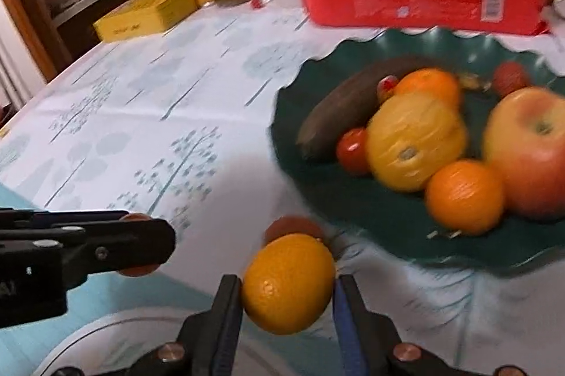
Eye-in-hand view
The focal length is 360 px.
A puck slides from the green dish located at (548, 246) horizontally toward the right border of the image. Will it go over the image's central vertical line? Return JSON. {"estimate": "no"}
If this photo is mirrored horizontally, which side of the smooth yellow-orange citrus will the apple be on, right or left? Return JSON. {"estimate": "left"}
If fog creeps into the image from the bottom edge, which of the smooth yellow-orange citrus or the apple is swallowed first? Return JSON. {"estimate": "the smooth yellow-orange citrus"}
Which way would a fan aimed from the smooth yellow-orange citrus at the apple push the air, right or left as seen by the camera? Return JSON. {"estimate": "right"}
